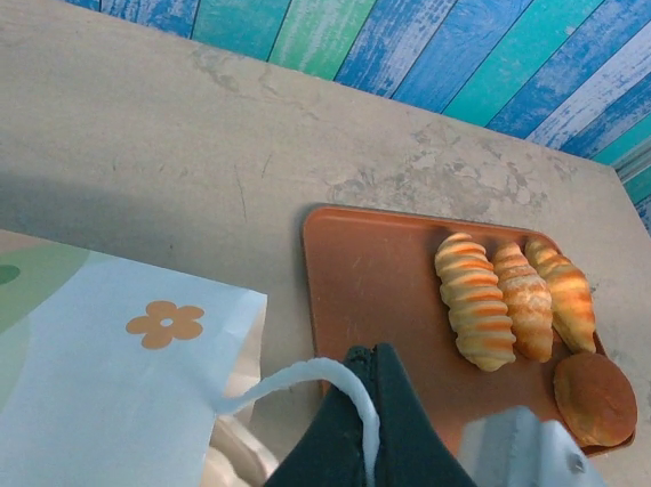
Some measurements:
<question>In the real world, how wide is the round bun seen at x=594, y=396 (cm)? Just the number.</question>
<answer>8.4</answer>
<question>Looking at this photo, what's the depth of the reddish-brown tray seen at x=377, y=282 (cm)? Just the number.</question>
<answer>44.8</answer>
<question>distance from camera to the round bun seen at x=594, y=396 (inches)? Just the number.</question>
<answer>17.7</answer>
